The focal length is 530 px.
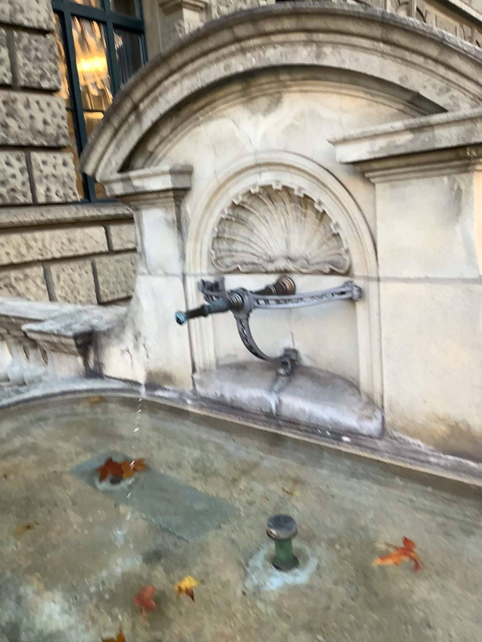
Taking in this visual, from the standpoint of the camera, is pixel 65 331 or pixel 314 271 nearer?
pixel 314 271

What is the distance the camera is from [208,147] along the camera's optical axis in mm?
2084

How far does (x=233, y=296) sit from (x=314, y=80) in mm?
763

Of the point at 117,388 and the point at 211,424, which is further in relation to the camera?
the point at 117,388

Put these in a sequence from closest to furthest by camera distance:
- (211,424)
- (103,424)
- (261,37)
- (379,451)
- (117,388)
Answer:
(261,37) → (379,451) → (211,424) → (117,388) → (103,424)

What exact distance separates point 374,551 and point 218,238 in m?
1.32

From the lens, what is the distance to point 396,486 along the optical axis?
1792mm

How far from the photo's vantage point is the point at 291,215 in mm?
2008

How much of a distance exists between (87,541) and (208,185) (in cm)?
135

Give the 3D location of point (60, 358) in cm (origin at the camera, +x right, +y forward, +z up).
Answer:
(-100, 296, -25)

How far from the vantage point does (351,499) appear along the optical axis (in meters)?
1.76

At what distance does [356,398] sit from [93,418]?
1.65m

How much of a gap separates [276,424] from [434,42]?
4.60ft

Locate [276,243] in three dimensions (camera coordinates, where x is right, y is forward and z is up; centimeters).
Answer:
(14, 211, 28)

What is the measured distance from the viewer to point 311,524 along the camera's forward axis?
1590 mm

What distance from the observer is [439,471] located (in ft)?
5.52

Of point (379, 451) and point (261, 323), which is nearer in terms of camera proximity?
point (379, 451)

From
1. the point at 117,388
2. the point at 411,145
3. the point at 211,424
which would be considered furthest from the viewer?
the point at 117,388

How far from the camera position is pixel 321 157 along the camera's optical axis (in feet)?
5.84

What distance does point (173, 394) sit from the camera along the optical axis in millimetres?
2482

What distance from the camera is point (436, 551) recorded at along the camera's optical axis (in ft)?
4.38

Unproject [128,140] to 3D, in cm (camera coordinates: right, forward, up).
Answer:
(-46, 220, 72)

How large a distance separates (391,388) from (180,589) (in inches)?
35.5
